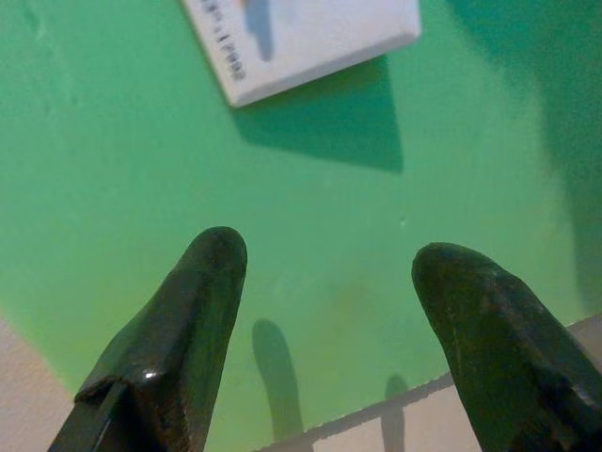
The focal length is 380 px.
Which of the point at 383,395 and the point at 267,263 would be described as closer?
the point at 267,263

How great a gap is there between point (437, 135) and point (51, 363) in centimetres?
15.1

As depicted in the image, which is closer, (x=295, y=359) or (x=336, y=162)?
(x=336, y=162)

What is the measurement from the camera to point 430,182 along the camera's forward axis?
0.467 feet

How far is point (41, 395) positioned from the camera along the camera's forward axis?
0.432 feet

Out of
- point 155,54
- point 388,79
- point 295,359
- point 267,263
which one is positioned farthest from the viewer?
point 295,359

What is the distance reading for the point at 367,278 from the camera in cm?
15.6

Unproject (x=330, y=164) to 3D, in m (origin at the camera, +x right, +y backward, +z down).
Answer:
(0.008, -0.123, -0.020)

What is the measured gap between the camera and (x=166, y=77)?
0.095 meters

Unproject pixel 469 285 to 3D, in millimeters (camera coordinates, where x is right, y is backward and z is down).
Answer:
(33, -75, 12)

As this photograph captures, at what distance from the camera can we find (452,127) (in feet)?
0.435

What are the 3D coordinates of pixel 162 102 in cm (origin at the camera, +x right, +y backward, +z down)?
(-3.6, -9.8, -3.1)

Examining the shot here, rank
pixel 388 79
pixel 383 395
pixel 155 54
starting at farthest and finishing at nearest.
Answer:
pixel 383 395, pixel 388 79, pixel 155 54

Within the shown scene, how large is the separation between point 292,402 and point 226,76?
14.7cm

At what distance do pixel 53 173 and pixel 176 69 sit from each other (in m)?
0.042

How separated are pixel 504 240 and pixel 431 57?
0.097m

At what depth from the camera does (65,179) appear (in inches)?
3.94

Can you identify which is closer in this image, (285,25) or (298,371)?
(285,25)

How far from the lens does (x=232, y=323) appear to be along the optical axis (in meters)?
0.095

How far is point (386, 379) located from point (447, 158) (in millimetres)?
116

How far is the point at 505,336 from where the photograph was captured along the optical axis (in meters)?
0.065

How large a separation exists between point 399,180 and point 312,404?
0.378 feet

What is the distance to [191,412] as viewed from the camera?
65 mm
